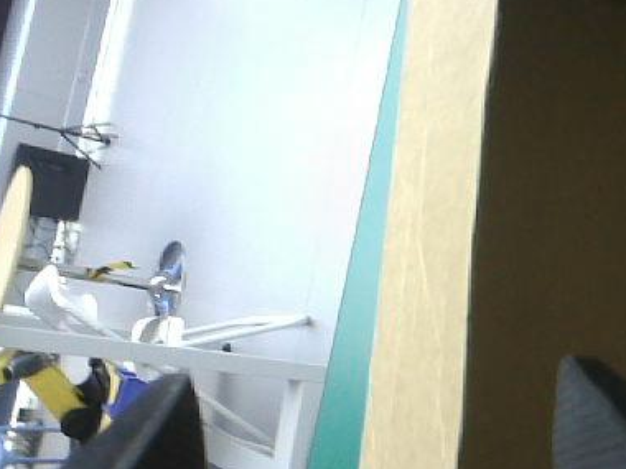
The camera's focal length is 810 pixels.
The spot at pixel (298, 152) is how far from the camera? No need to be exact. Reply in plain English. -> Maybe 3.2 metres.
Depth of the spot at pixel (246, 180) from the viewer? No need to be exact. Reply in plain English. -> 3.6 metres from the camera.
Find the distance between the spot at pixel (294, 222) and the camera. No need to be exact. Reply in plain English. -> I'd say 3.1 metres.
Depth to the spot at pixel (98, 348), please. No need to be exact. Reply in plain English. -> Looks like 2.1 metres.
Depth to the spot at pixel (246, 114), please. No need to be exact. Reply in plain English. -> Somewhere near 3.8 metres.
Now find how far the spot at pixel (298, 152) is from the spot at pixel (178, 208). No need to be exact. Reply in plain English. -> Looks like 1.3 metres.
